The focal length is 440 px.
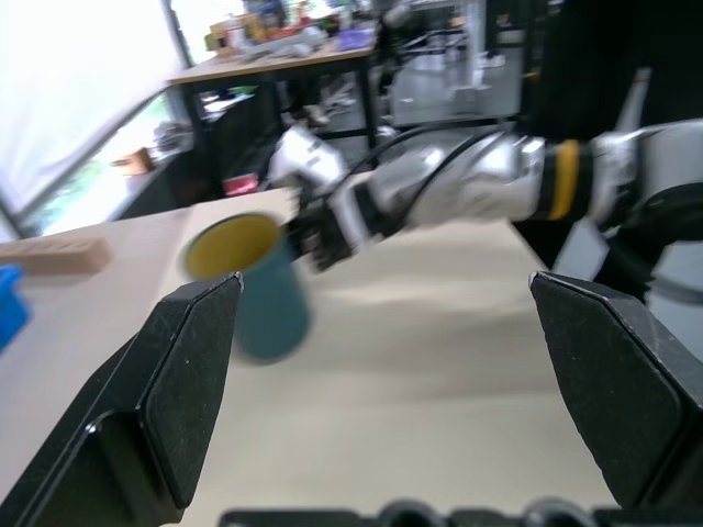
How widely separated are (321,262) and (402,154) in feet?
0.373

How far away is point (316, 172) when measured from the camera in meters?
0.369

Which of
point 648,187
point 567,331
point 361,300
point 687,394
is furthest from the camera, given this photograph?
point 361,300

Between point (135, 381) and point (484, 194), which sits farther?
point (484, 194)

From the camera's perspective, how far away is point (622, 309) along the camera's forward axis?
76mm

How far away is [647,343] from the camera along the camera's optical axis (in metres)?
0.068

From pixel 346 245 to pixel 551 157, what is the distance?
6.65 inches

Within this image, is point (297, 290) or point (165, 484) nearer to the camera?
point (165, 484)

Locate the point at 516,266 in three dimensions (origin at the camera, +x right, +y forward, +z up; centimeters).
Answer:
(16.1, 42.5, 0.0)

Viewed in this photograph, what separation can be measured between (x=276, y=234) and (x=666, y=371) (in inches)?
12.90

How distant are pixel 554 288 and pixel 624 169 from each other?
27.1 cm

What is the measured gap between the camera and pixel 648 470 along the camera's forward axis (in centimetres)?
6.5

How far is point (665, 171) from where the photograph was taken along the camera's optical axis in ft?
0.965

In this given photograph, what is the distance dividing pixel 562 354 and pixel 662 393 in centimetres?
2.8

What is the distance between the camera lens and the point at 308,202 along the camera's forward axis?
0.368 metres

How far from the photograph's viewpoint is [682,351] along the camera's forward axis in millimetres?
66

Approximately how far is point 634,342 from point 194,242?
343mm

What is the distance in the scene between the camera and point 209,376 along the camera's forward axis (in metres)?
0.081

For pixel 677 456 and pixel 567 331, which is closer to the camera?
pixel 677 456

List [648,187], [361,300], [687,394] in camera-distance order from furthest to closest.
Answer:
[361,300]
[648,187]
[687,394]

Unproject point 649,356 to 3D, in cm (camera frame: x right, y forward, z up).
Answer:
(4.5, 6.6, -1.4)

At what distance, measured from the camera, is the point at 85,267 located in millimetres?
584

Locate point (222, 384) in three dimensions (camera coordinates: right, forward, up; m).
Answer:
(-0.027, 0.089, -0.024)
